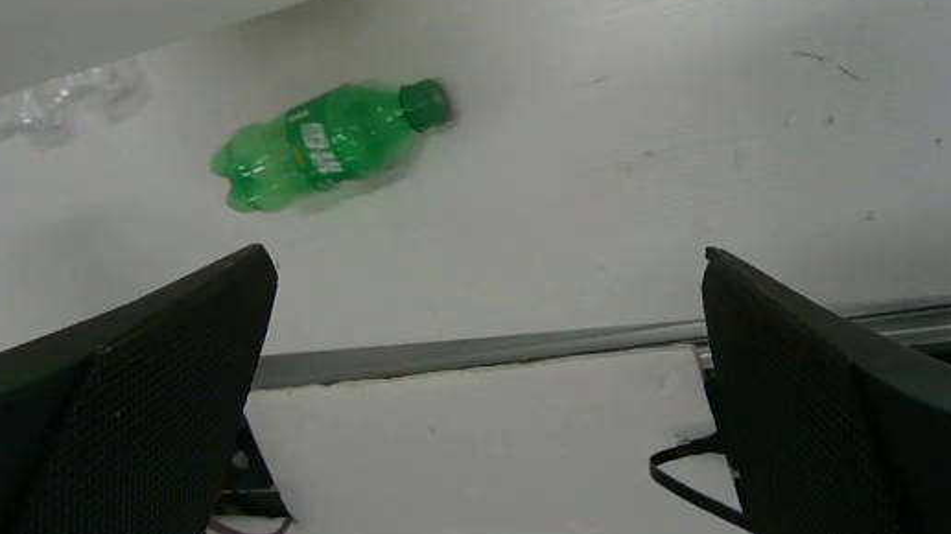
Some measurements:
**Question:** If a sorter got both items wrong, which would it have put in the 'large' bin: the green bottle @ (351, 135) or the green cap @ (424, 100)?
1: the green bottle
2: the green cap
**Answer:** 2

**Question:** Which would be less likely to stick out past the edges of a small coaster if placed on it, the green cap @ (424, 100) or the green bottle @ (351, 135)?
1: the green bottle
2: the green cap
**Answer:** 2

